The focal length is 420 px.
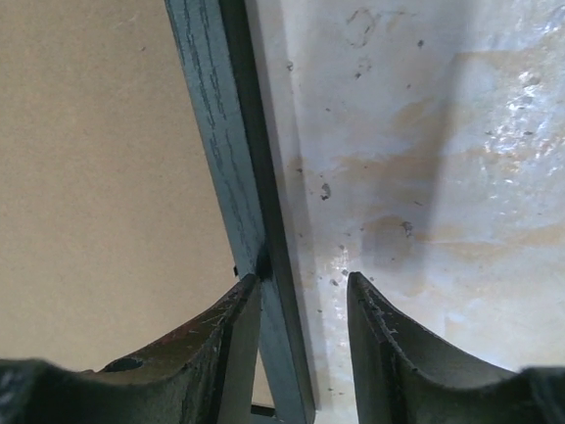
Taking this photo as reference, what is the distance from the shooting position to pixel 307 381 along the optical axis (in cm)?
20.0

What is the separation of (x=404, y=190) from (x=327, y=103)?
3.7 centimetres

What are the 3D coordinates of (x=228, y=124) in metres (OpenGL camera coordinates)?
(-0.015, 0.025, -0.124)

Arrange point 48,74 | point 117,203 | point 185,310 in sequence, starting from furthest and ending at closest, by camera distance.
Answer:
point 185,310
point 117,203
point 48,74

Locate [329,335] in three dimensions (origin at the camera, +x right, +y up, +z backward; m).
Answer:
(0.021, -0.054, -0.183)

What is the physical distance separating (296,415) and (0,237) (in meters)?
0.160

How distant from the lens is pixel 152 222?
0.165 meters

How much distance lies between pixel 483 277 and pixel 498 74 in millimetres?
70

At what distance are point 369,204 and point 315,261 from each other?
3.5cm

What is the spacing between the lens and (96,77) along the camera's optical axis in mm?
137

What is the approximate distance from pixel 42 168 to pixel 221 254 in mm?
75

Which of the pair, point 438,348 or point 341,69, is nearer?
point 438,348

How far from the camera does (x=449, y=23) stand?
0.102 metres

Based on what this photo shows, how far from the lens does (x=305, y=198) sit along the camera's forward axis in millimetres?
145

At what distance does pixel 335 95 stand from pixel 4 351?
26.3cm

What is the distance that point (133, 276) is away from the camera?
0.614ft

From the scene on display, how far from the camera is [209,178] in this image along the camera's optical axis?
14.5 cm

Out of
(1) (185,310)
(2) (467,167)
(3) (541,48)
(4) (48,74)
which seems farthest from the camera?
(1) (185,310)

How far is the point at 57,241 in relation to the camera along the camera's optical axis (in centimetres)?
18.9

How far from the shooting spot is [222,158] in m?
0.131

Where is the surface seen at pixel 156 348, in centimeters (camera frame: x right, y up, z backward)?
(-2.5, -2.7, -8.4)

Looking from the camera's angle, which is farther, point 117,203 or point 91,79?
point 117,203

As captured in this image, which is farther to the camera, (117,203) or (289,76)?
(117,203)
